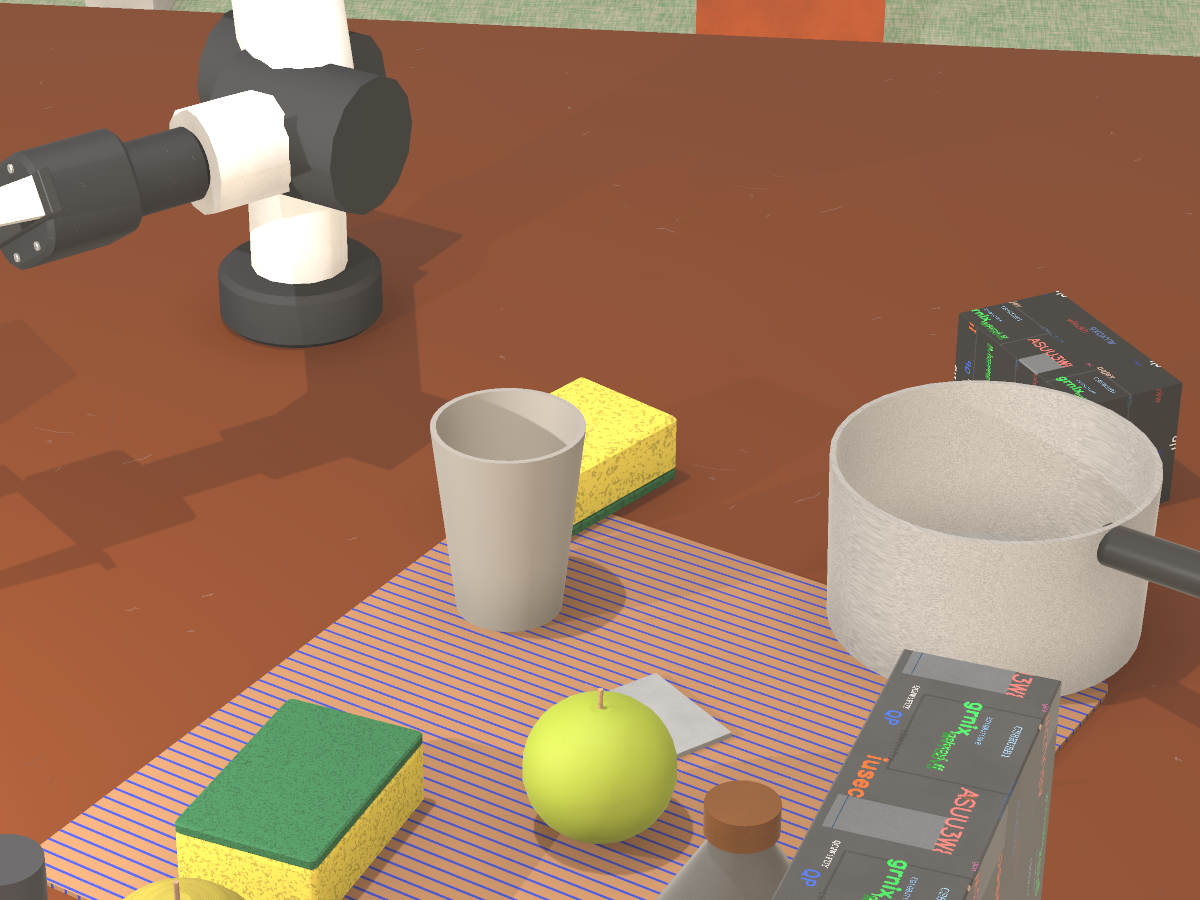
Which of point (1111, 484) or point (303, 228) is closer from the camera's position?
point (1111, 484)

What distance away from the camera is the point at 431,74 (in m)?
2.309

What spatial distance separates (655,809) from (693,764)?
3.25 inches

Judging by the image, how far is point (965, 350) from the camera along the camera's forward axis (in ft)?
5.958

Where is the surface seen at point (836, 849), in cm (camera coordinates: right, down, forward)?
(7.5, 12.7, 100.4)

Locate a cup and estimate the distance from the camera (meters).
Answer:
(508,502), 1.603 meters

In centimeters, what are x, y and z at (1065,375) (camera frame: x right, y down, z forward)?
(25.7, -4.1, 174.8)

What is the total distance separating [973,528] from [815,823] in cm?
73.7

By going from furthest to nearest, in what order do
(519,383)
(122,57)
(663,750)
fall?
(122,57) > (519,383) > (663,750)

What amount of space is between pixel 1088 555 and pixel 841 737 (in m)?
0.152

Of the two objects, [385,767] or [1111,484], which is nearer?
[385,767]

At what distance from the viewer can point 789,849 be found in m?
1.490

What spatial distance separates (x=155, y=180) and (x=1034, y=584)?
0.502m

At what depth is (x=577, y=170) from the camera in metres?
2.164

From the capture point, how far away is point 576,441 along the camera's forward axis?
1.610m

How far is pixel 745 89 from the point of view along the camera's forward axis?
2290 mm

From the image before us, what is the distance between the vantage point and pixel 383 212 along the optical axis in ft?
6.901

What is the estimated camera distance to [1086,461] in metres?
1.690
